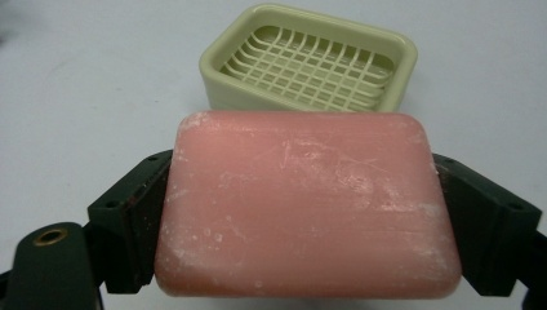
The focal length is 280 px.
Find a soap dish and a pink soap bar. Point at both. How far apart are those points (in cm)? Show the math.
Soap dish: at (294, 60), depth: about 19.4 cm
Pink soap bar: at (306, 215), depth: about 6.6 cm
Difference across the image: about 8.0 cm
Depth difference = 19.4 - 6.6 = 12.8 cm
Straight-line distance = sqrt(difference across the image^2 + depth difference^2) = sqrt(8.0^2 + 12.8^2) = 15.1 cm
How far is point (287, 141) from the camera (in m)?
0.08
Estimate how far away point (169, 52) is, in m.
0.23
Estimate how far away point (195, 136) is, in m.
0.08
